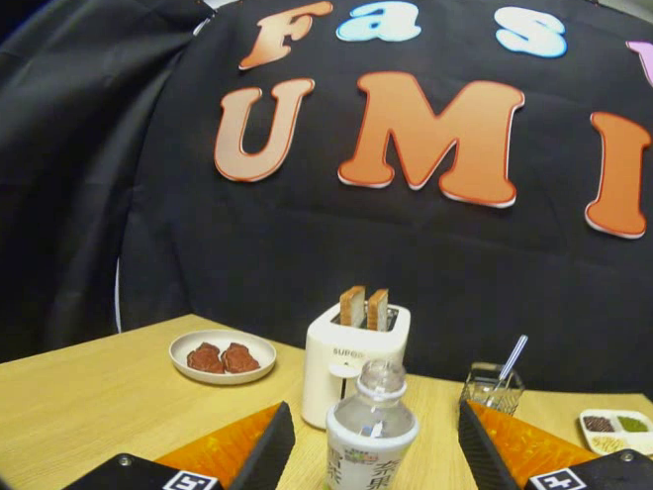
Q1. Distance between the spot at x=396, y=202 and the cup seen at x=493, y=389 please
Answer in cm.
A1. approx 39.5 cm

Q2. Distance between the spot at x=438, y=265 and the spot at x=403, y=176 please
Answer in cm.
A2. approx 19.7 cm

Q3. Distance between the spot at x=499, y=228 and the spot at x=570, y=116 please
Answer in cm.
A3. approx 31.3 cm

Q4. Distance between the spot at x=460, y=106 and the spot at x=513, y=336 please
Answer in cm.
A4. approx 50.3 cm

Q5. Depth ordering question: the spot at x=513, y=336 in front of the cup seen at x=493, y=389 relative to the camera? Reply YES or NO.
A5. NO

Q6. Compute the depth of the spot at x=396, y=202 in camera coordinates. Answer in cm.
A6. 57.7 cm or so.

